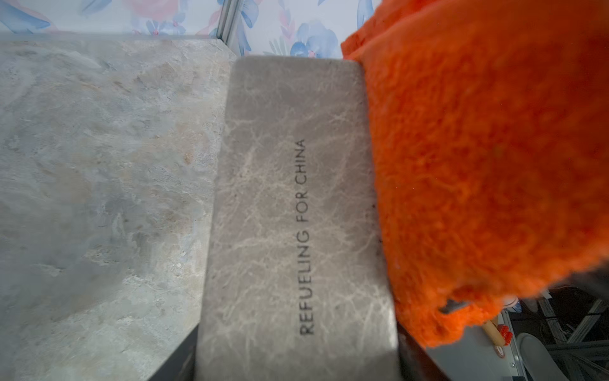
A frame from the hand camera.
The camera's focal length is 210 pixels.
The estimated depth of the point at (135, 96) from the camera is 15.4 inches.
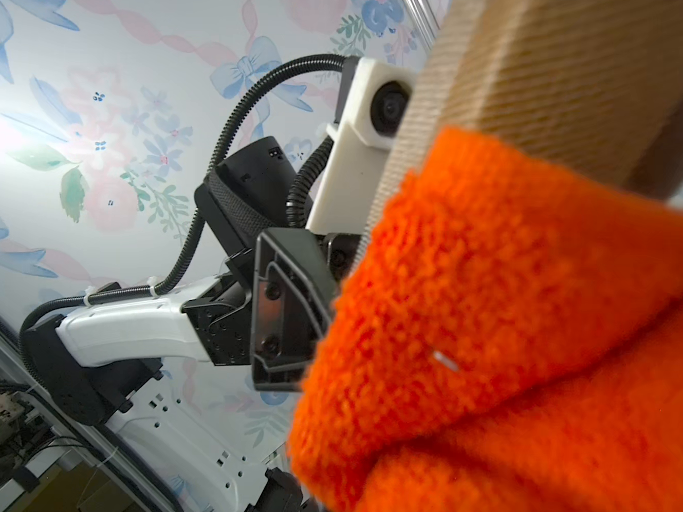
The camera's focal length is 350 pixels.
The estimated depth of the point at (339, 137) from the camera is 6.4 inches.
